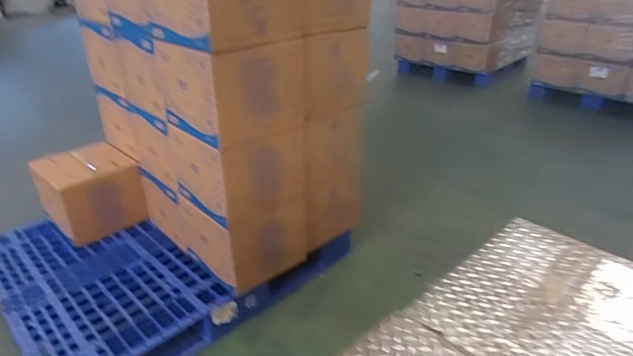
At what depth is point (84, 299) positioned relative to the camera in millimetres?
1588

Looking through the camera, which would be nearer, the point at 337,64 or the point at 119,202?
the point at 337,64

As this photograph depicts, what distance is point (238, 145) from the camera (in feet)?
4.502

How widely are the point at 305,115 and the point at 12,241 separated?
136.9 cm

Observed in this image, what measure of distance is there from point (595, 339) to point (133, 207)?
1773 mm

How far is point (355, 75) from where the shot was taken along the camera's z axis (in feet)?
5.685

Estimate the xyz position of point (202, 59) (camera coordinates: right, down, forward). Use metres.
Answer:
(-0.314, -0.325, 1.214)

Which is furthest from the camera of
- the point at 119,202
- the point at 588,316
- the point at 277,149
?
the point at 119,202

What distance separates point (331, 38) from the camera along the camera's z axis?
1548 mm

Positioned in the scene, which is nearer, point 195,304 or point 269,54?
point 269,54

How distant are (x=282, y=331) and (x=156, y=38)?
1136 millimetres

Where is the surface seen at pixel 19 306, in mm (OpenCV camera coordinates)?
(-1042, 451, 1551)

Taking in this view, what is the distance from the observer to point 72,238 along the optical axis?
6.041 ft

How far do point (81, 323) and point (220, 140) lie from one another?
798 mm

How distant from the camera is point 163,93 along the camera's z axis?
1.495m

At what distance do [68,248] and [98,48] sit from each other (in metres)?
0.836

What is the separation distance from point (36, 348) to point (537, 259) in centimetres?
156.8

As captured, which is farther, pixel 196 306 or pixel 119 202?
pixel 119 202

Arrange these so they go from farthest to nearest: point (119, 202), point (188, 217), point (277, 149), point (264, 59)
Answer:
point (119, 202) > point (188, 217) > point (277, 149) > point (264, 59)

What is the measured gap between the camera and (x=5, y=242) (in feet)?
6.117

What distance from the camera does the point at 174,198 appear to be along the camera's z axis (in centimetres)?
171.9

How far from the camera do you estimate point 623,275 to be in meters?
1.179

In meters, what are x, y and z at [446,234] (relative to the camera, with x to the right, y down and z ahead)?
(0.668, 0.291, 2.275)
